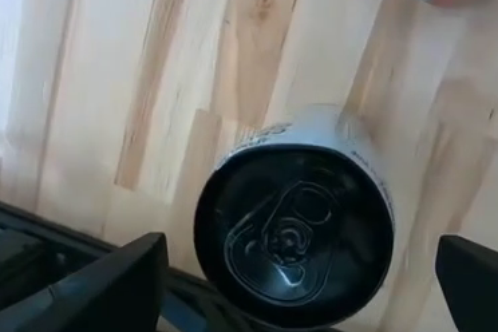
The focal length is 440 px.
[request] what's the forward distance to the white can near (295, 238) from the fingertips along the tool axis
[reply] 0.3 in
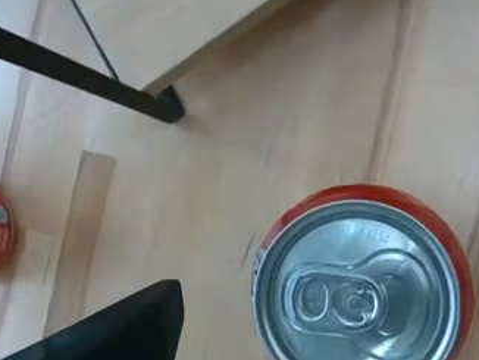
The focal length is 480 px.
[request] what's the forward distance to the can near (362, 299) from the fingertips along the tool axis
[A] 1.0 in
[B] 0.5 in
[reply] B
